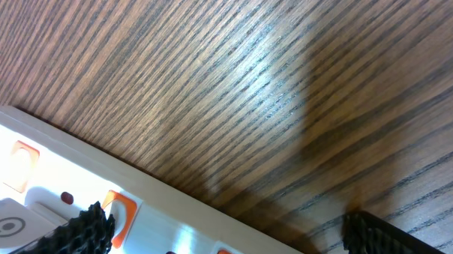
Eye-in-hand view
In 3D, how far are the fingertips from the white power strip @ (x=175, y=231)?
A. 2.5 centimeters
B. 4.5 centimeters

A

